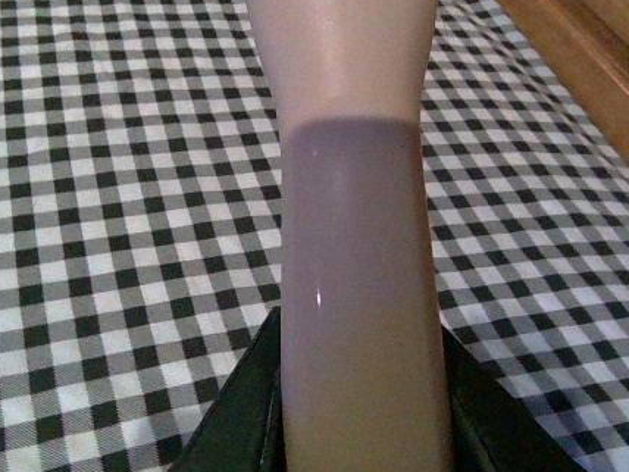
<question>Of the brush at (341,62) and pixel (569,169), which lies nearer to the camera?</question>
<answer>The brush at (341,62) is closer.</answer>
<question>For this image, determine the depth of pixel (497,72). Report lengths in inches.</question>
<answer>Its depth is about 17.1in.</answer>
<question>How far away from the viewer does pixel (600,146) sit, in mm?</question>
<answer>Roughly 419mm from the viewpoint.</answer>
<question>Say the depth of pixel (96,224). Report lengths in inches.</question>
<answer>Its depth is about 11.2in.</answer>
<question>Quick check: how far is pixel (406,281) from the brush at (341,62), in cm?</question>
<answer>~3.6cm</answer>
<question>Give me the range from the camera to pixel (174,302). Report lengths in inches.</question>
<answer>Pixel (174,302) sits about 10.6in away.</answer>
